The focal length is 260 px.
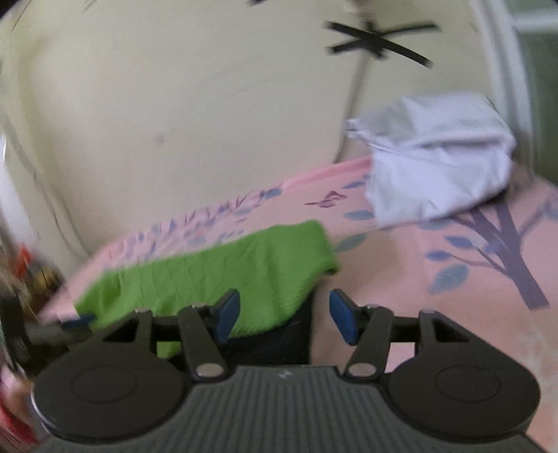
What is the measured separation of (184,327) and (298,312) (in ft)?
0.46

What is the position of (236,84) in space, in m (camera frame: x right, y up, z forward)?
(-0.101, 0.295, 0.452)

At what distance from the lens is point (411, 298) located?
0.640 feet

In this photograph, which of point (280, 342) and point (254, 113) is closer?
point (280, 342)

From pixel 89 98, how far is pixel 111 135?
14.3 cm

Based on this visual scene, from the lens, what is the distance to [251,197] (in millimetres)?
573

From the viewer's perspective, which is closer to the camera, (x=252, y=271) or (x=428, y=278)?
(x=428, y=278)

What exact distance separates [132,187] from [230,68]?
0.41 metres

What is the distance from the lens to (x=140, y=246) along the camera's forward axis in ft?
1.93

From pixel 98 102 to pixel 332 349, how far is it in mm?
753

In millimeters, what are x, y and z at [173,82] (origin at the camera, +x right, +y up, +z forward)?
(-248, 326, 456)

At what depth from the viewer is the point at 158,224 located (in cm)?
66.3

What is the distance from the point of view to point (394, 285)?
215 millimetres

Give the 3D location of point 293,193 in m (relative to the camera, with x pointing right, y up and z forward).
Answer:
(0.012, 0.077, 0.516)

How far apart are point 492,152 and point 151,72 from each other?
64.4 centimetres

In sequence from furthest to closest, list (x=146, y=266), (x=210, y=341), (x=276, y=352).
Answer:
(x=146, y=266) > (x=276, y=352) > (x=210, y=341)

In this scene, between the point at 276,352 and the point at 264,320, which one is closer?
the point at 276,352

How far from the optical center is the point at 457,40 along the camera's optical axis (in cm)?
32.4

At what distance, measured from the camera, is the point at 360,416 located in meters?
0.04

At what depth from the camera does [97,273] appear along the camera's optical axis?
0.54 metres

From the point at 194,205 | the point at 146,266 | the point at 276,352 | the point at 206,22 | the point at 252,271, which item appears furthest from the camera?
the point at 194,205

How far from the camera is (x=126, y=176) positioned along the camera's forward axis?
0.59 m

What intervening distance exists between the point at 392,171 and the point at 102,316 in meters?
0.47
